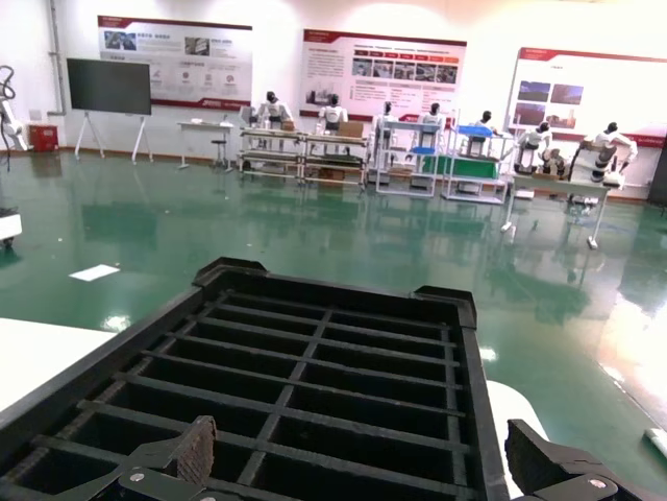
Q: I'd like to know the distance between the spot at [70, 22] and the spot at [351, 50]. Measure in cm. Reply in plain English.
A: Taking depth into account, the spot at [70, 22] and the spot at [351, 50] are 449.7 centimetres apart.
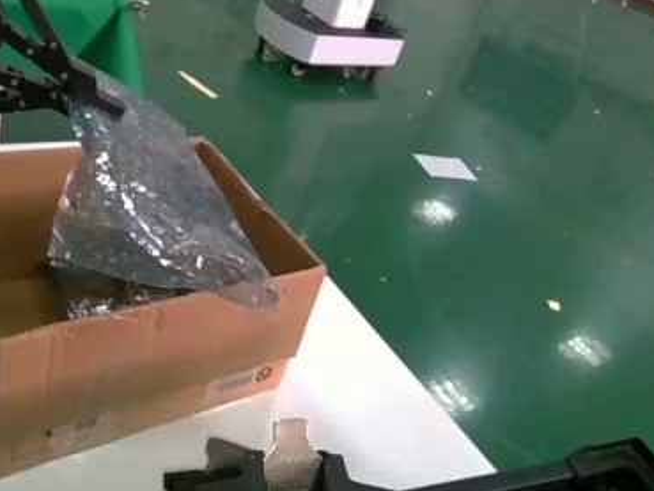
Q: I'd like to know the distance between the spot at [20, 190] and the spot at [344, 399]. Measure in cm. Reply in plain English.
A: Taking depth into account, the spot at [20, 190] and the spot at [344, 399] are 40.2 centimetres apart.
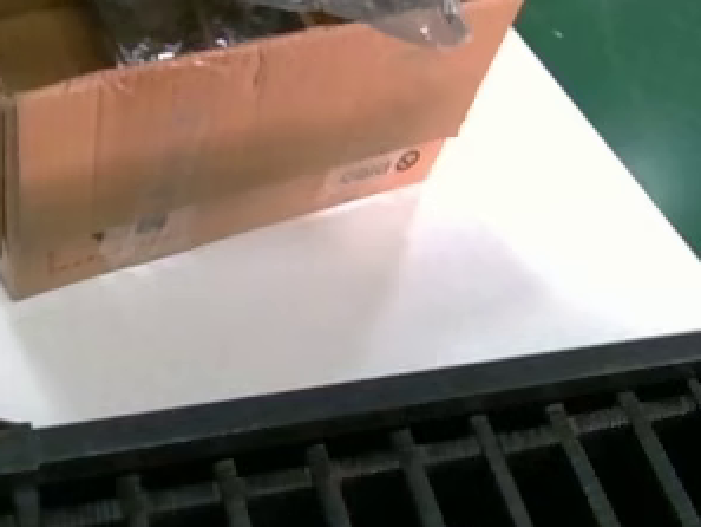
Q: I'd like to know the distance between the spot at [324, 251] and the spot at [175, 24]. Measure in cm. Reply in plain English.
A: Taking depth into account, the spot at [324, 251] and the spot at [175, 24] are 20.4 centimetres apart.
